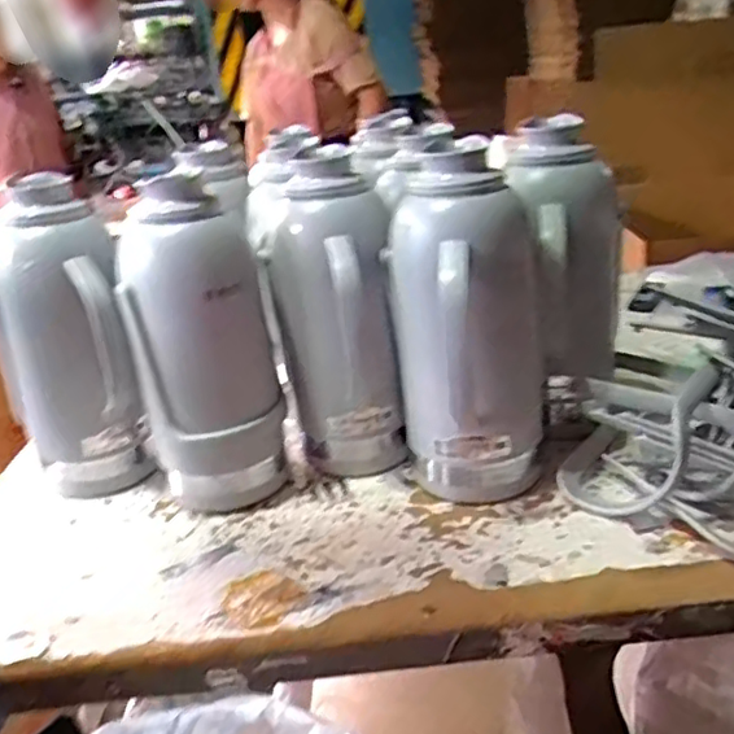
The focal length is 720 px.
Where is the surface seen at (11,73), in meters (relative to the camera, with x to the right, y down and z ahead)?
(-1.174, -0.969, 2.379)

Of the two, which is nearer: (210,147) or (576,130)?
(576,130)

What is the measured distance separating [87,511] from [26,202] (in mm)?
378

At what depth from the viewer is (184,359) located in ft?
2.606

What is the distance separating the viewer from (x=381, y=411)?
0.884m

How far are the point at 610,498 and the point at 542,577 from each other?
0.536ft

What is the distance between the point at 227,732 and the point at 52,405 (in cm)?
44.1

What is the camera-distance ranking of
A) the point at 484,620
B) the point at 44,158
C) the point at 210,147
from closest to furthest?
1. the point at 484,620
2. the point at 210,147
3. the point at 44,158

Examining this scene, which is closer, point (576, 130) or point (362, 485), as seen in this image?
point (576, 130)

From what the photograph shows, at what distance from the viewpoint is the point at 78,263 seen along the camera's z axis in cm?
80.4

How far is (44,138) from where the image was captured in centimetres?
252.7

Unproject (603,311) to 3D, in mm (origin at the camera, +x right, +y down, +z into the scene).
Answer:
(330, -77, 1001)

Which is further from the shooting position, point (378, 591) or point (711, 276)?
point (711, 276)

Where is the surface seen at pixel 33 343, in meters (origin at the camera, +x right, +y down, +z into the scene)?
(-0.388, -0.028, 0.838)

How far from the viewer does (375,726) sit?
968 millimetres

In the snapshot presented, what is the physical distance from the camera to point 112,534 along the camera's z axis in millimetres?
853

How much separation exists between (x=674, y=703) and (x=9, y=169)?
256.2cm

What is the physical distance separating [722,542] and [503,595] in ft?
0.739

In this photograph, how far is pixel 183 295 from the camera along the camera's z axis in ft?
2.513

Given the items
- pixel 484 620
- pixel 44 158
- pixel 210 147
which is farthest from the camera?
pixel 44 158

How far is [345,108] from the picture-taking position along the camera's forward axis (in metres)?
2.098

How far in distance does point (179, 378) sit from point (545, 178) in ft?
1.581

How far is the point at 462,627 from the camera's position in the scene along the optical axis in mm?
663
